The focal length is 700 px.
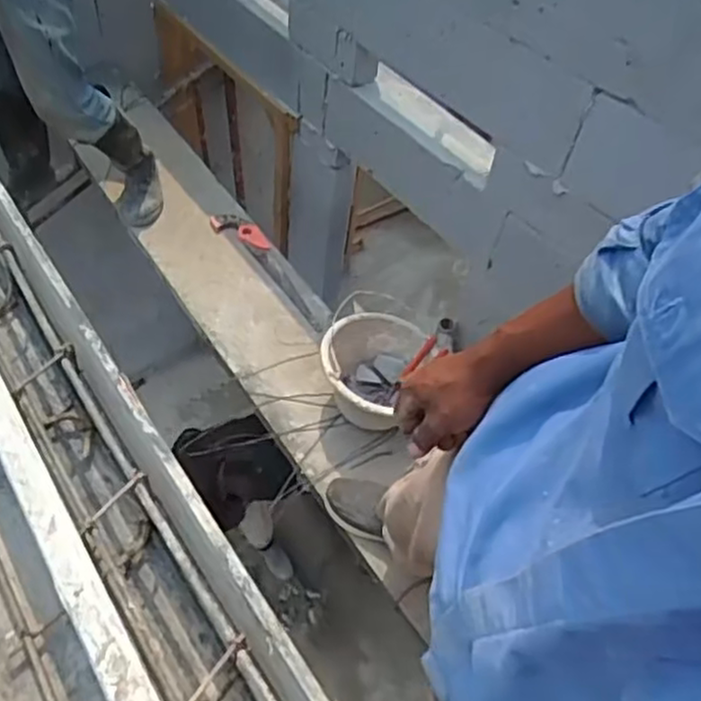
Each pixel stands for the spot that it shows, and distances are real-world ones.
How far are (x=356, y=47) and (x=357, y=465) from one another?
89.7 centimetres

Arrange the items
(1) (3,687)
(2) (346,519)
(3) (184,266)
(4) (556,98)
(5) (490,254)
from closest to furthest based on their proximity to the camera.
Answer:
(1) (3,687) < (4) (556,98) < (2) (346,519) < (5) (490,254) < (3) (184,266)

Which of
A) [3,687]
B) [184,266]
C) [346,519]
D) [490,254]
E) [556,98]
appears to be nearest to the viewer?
[3,687]

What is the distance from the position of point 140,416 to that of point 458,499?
344mm

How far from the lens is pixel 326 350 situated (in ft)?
4.721

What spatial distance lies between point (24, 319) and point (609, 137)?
971mm

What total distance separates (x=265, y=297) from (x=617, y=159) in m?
0.824

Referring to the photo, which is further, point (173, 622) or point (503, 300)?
point (503, 300)

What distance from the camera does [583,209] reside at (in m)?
1.283

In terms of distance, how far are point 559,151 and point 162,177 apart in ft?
3.475

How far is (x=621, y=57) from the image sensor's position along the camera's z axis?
1.093 meters

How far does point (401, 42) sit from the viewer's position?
1.353 meters

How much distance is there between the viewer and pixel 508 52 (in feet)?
3.904

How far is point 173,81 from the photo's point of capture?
225.9 cm

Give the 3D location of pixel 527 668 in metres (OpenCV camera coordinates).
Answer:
(0.097, 0.180, 0.435)

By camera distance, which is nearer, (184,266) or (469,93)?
(469,93)

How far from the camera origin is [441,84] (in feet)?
4.286

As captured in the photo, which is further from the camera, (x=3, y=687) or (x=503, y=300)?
(x=503, y=300)

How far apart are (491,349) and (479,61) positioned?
79.4cm

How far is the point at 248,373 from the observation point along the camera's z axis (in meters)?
1.570

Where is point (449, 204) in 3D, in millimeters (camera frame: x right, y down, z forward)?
(214, -333, 1610)

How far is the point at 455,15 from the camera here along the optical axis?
1239 mm

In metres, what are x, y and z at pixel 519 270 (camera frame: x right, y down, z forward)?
(0.335, -0.169, 1.503)
